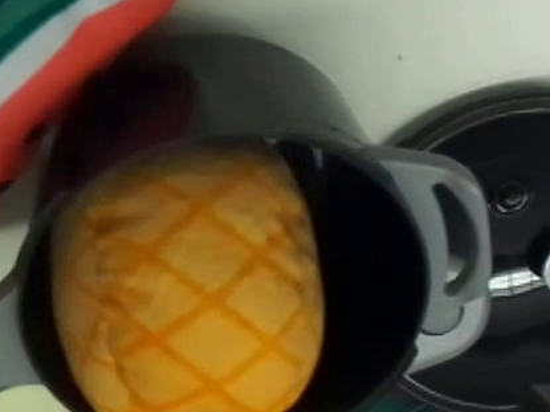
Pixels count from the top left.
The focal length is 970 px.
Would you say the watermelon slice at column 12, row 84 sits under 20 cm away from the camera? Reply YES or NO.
NO.

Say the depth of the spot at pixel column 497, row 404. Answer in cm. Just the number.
38.8

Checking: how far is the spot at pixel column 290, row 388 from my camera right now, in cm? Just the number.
28.2

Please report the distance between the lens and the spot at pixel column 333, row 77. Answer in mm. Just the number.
340

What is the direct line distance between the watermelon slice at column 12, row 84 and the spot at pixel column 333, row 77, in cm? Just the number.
11.9

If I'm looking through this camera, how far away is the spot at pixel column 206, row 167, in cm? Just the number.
27.1

